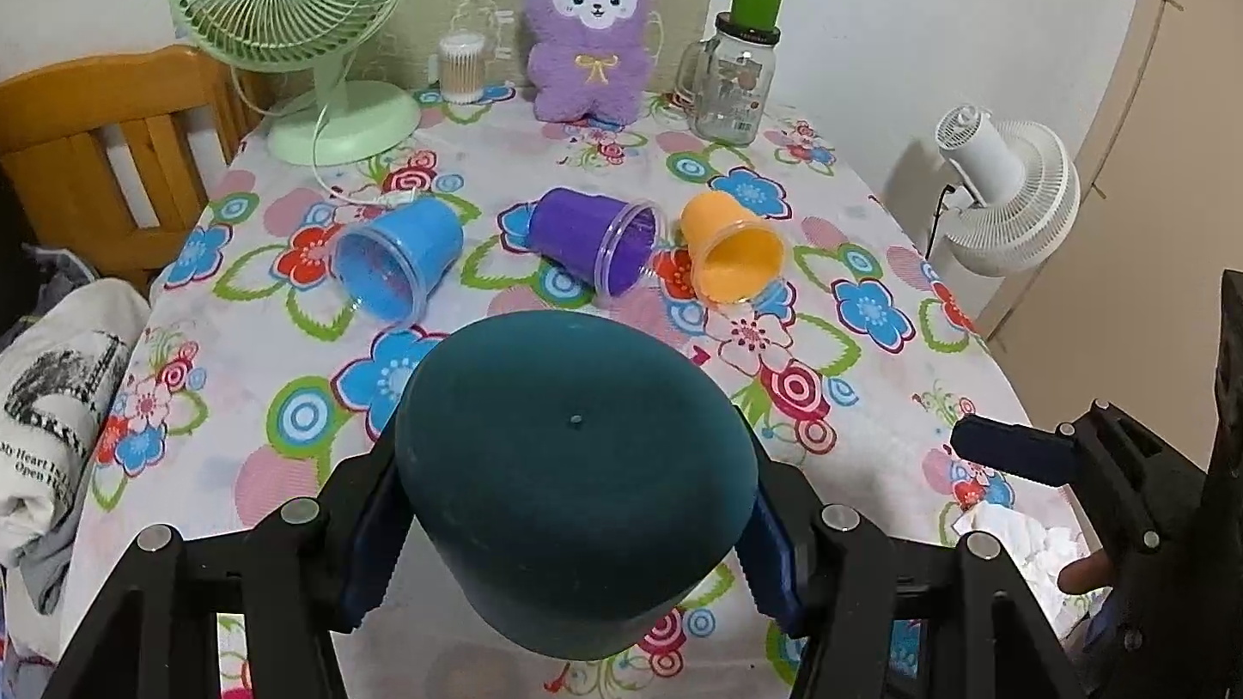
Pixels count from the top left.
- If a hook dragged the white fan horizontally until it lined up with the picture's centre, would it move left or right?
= left
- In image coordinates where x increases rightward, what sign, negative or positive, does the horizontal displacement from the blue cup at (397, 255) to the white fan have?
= positive
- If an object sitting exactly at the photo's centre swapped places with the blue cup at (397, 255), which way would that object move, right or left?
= left
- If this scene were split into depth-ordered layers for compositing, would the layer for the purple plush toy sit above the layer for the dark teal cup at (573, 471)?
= no
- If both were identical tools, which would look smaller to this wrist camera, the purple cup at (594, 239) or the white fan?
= the white fan
